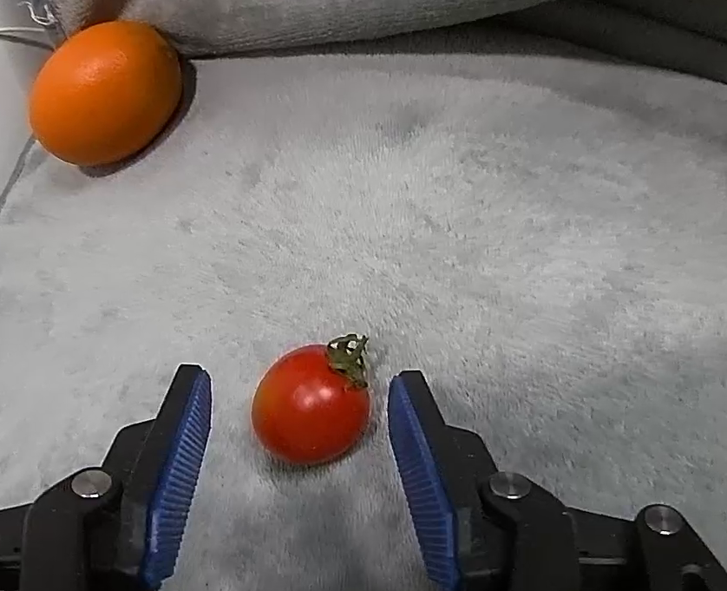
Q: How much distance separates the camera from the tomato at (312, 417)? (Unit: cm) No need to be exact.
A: The depth is 13 centimetres.
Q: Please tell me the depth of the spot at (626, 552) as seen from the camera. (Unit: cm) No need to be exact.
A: Approximately 7 centimetres.
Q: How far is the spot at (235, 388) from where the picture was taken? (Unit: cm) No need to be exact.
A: 17 centimetres from the camera.
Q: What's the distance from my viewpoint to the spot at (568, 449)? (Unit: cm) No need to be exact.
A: The camera is 13 centimetres from the spot at (568, 449).
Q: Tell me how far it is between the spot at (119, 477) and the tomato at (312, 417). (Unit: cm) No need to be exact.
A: About 6 centimetres apart.
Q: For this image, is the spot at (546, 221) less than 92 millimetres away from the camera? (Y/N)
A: N
